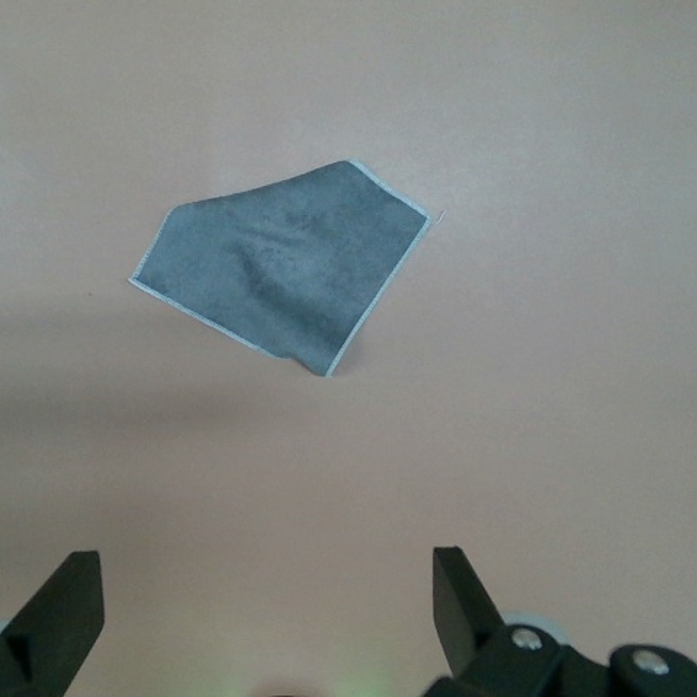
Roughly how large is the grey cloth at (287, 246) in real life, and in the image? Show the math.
Real size ≈ 21.1 cm
Endpoints: (205, 200), (378, 298)
Size in the image = √((378 − 205)² + (298 − 200)²) = 199 px
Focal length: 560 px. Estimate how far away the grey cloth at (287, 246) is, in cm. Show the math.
Depth = focal length × real size / size in the image = 560 × 21.1 / 199 = 59.4 cm
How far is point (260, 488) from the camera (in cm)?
65.0
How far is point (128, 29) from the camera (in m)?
0.556
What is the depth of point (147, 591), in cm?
67.1
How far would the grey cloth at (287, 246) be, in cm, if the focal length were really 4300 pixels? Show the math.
Depth = focal length × real size / size in the image = 4300 × 21.1 / 199 = 455.9 cm
